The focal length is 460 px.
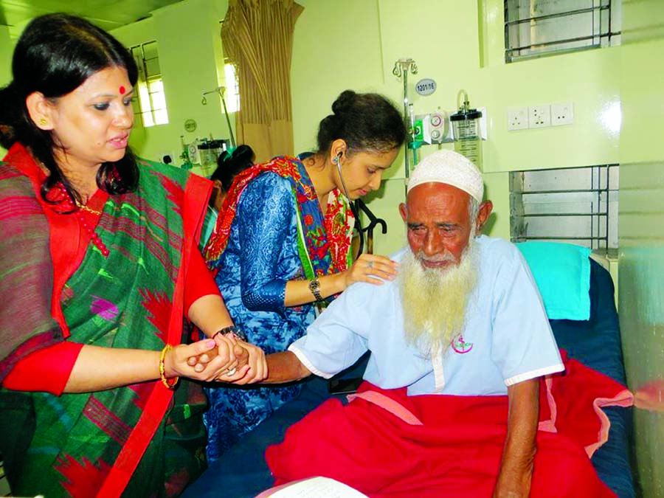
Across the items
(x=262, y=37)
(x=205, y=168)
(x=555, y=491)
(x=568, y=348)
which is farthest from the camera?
(x=205, y=168)

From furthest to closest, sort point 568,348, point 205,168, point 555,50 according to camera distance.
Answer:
point 205,168
point 555,50
point 568,348

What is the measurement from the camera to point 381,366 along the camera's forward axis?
1390mm

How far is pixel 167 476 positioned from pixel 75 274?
62 cm

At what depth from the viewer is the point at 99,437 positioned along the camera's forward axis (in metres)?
1.13

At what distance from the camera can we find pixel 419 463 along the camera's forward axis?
116 cm

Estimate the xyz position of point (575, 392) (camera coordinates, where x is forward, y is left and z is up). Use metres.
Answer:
(1.51, -0.79, -0.47)

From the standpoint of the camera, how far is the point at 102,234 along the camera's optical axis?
1.17 metres

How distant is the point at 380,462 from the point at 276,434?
1.51ft

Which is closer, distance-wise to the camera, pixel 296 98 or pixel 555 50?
pixel 555 50

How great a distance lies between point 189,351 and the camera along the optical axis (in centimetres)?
109

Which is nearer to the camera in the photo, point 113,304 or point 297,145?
point 113,304

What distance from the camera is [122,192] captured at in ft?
4.10

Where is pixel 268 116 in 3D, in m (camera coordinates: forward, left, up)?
(3.39, 0.46, 0.96)

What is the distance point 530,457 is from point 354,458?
418 mm

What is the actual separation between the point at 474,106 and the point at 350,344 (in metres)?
1.88

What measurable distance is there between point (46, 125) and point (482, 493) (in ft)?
4.19

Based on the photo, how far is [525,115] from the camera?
2.58 m

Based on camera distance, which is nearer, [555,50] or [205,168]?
[555,50]

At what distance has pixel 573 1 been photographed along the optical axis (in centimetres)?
250

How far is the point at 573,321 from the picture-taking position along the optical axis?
2178 millimetres

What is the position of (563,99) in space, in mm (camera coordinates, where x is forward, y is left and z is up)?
(2496, -1243, 801)

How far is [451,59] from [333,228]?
1479 mm
